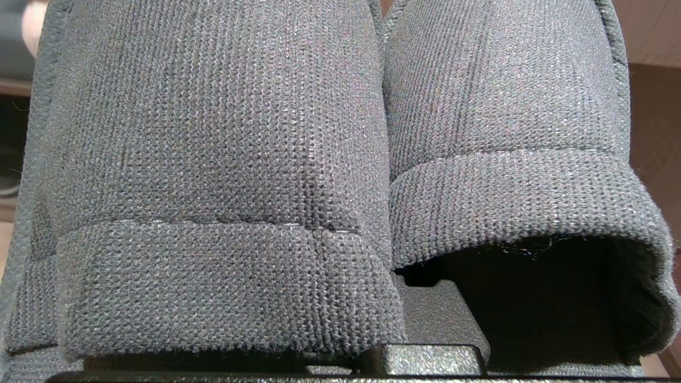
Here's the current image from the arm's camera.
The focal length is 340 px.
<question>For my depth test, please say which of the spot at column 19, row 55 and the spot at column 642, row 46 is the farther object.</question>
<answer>The spot at column 19, row 55.</answer>
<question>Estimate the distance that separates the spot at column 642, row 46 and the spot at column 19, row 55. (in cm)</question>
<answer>105.0 centimetres.</answer>
